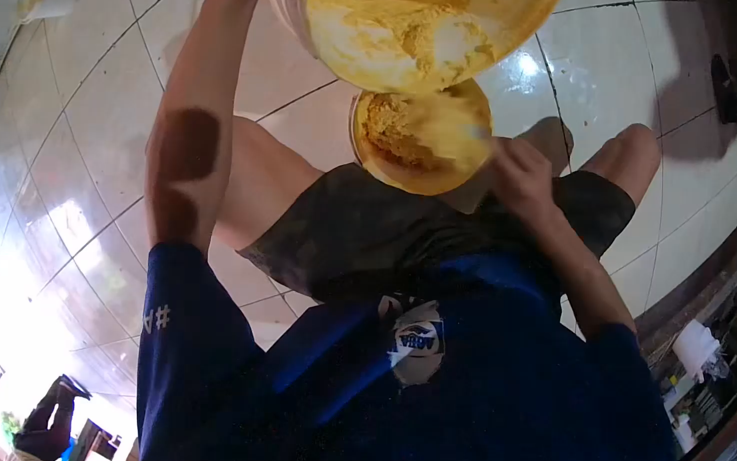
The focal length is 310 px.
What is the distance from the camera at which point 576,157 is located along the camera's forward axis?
61.5 cm

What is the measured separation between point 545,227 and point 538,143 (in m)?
0.371

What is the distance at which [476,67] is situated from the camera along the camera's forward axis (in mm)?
352

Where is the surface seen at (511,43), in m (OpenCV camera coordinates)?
(0.189, -0.243, 0.316)

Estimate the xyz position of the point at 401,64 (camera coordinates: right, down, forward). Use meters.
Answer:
(0.043, -0.216, 0.359)

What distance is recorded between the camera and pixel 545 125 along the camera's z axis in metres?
0.588

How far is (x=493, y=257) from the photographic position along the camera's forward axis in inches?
15.18

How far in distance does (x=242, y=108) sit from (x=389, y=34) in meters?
0.342

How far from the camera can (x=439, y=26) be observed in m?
0.368

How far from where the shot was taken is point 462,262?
38.2 centimetres

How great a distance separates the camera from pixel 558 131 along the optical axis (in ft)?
1.932

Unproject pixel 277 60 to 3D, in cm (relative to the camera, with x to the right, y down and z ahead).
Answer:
(-19.4, -35.4, 55.5)

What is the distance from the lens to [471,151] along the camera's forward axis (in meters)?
0.292

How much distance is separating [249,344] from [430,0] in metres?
0.514

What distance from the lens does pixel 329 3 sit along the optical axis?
36.1cm
